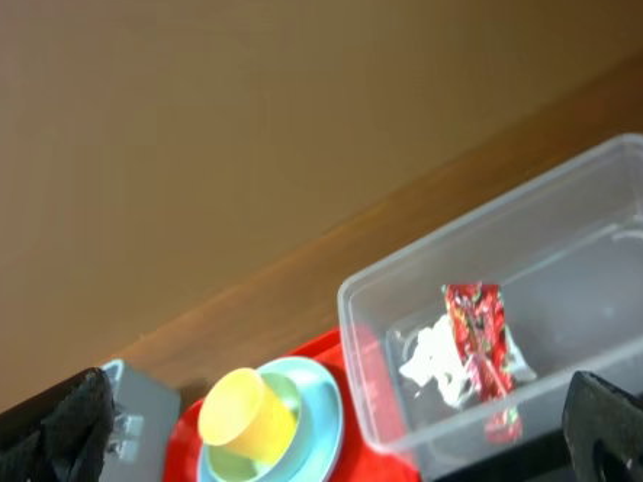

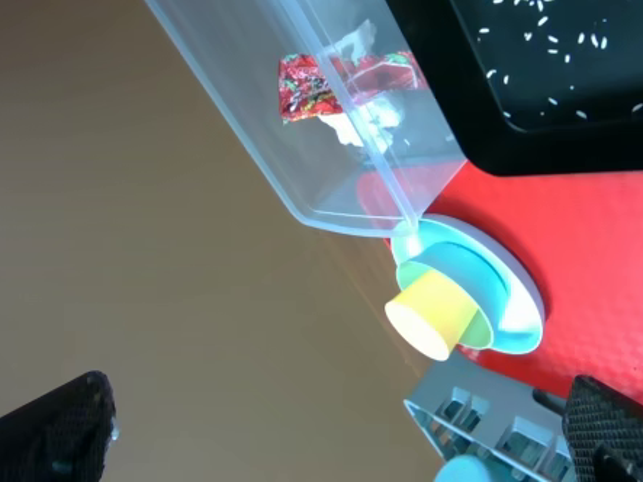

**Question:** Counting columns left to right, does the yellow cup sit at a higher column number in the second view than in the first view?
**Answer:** yes

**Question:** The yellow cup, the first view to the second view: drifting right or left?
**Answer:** right

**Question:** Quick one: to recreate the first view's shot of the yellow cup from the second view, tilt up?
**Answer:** yes

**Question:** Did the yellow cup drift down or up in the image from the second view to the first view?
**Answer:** down

